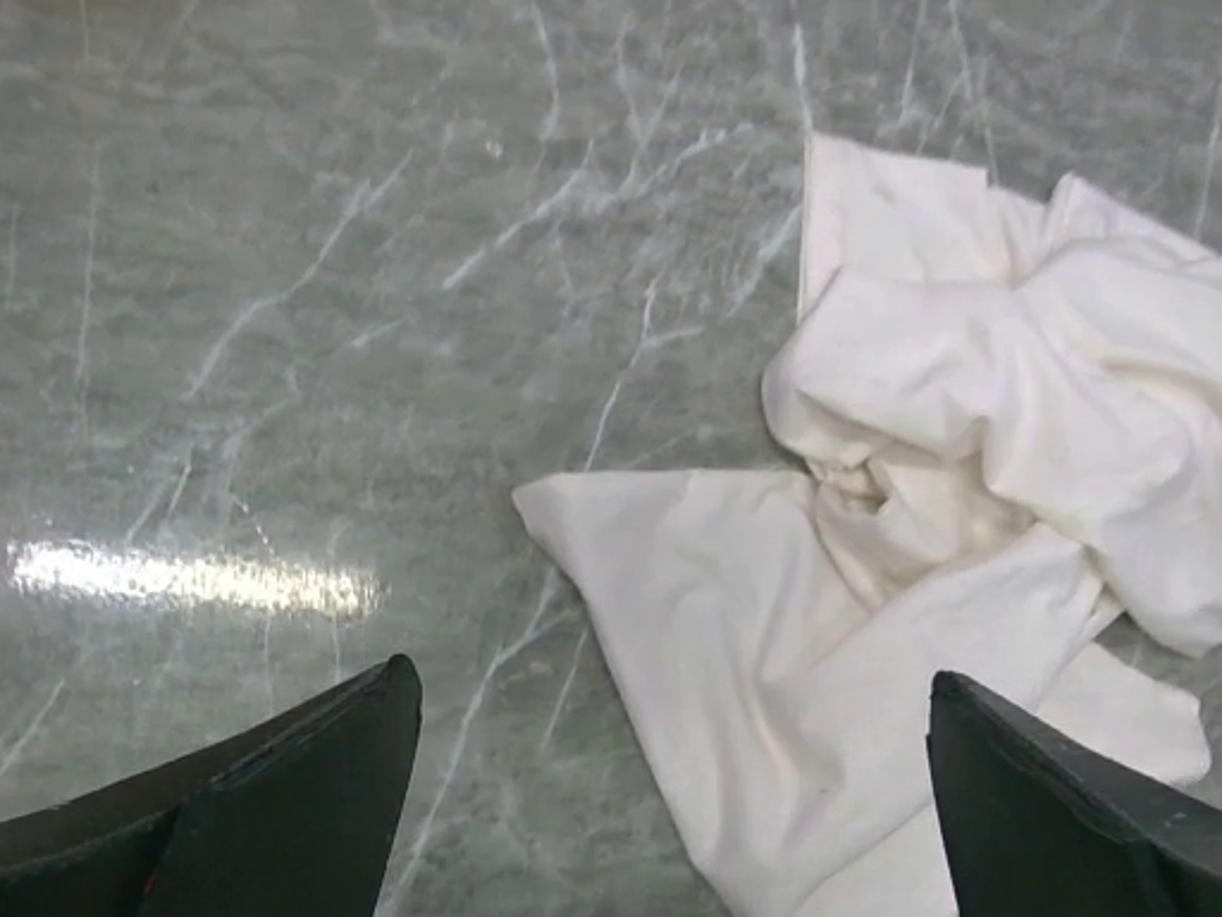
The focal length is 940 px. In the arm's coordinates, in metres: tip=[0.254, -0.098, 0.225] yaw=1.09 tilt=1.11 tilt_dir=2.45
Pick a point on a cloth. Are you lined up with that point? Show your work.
Cloth: at (1058, 414)
Going straight down, the gripper lands at: (474, 721)
Error right in the picture ≈ 0.218 m
Error up in the picture ≈ 0.127 m
Picture right, in the arm's axes = (cos(yaw), sin(yaw)) = (cos(1.09), sin(1.09)) = (0.462, 0.887)
Picture up, in the arm's axes = (-sin(yaw), cos(yaw)) = (-0.887, 0.462)
Move = error right × picture right + error up × picture up = 0.218 × (0.462, 0.887) + 0.127 × (-0.887, 0.462) = (-0.012, 0.252) m
New position = tip + move = (0.254, -0.098) + (-0.012, 0.252) = (0.242, 0.154) m
Distance to move = √((-0.012)² + 0.252²) = 0.252 m
Lined up (within 0.02 m)? 0.252 ≥ 0.02, so no
